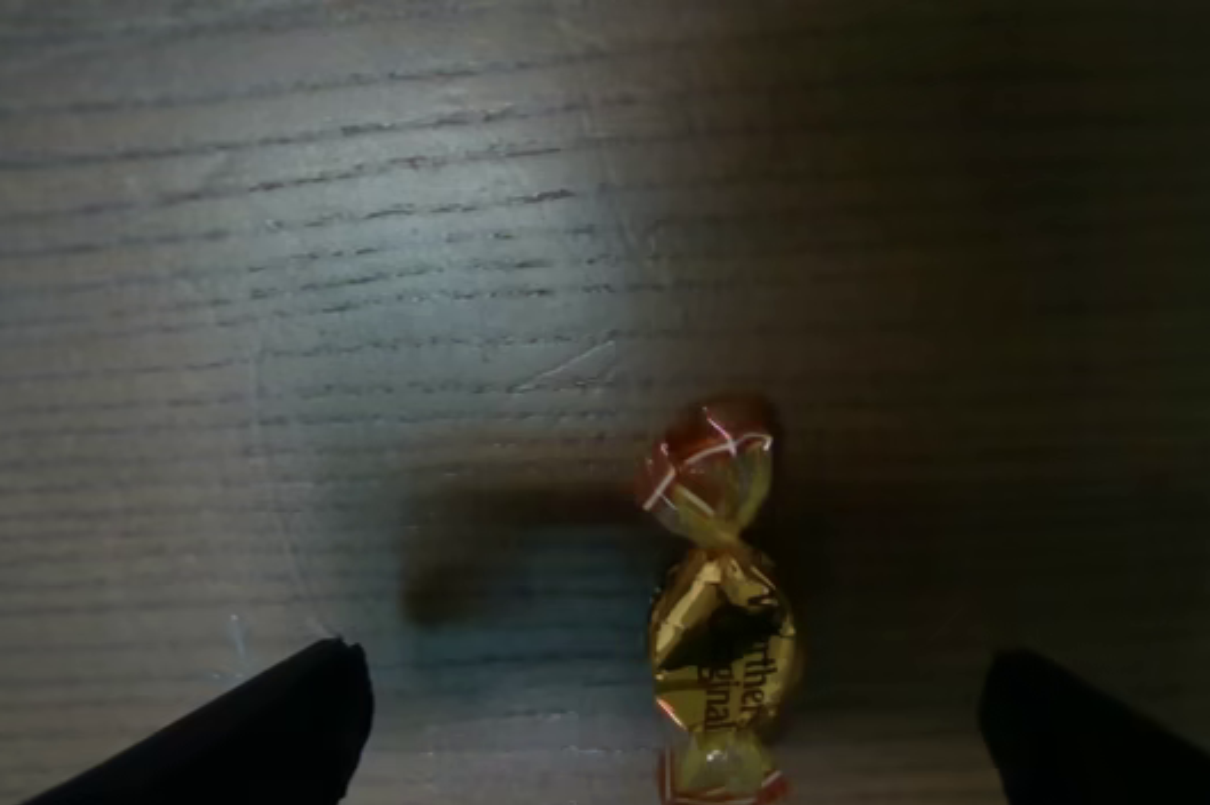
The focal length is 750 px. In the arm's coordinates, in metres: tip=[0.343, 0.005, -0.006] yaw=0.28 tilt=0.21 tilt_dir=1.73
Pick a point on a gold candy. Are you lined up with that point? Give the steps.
Gold candy: pixel (723, 639)
Spot straight below the gripper: (686, 648)
Error right in the picture: about 0.005 m
Error up in the picture: about 0.005 m
Picture right, in the arm's axes = (cos(yaw), sin(yaw)) = (cos(0.28), sin(0.28)) = (0.961, 0.276)
Picture up, in the arm's axes = (-sin(yaw), cos(yaw)) = (-0.276, 0.961)
Move = error right * picture right + error up * picture up = 0.005 * (0.961, 0.276) + 0.005 * (-0.276, 0.961) = (0.003, 0.006) m
Target = tip + move = (0.343, 0.005) + (0.003, 0.006) = (0.346, 0.011) m
Distance to move = sqrt(0.003^2 + 0.006^2) = 0.007 m
Lined up (within 0.02 m)? 0.007 < 0.02, so yes
